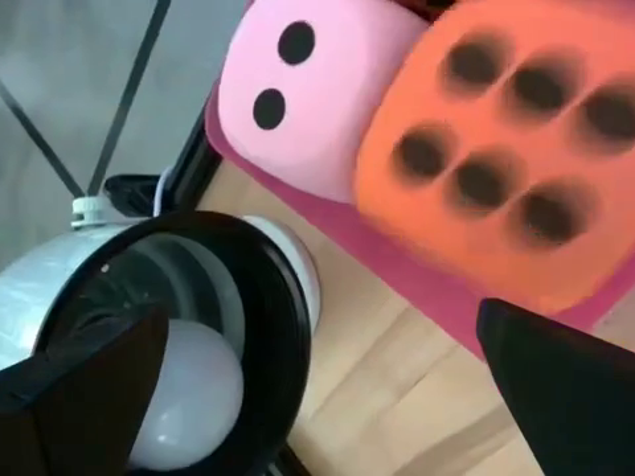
Query: If I'm looking through this camera, how far away is the spot at (602, 61)? (in mm)
Result: 127 millimeters
Query: Tell which is farther away: the spot at (119, 415) or the spot at (283, 274).
Result: the spot at (283, 274)
Query: How far back from the lens is the spot at (318, 329)? (in mm)
Result: 280 millimeters
Query: Let me know the depth of the spot at (515, 376). (in mm)
Result: 96 millimeters
